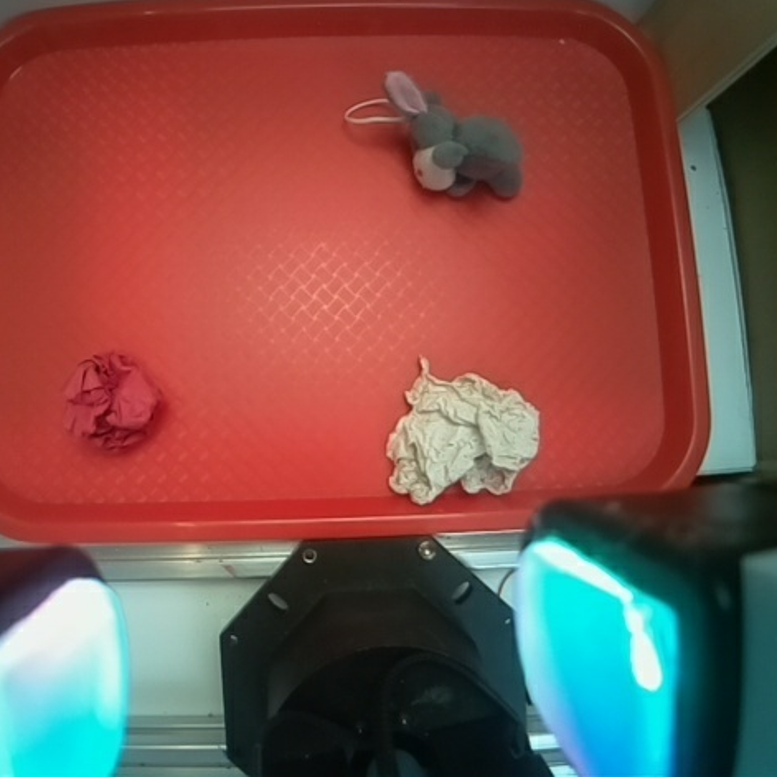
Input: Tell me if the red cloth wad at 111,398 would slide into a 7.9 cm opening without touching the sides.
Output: Yes.
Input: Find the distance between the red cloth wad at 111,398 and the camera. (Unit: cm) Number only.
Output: 29.6
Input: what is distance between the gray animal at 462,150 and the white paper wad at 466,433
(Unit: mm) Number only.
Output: 158
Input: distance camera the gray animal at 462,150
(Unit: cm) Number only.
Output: 30.2
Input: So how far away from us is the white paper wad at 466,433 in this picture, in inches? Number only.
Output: 11.8
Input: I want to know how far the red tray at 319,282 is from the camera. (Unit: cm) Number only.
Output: 31.7
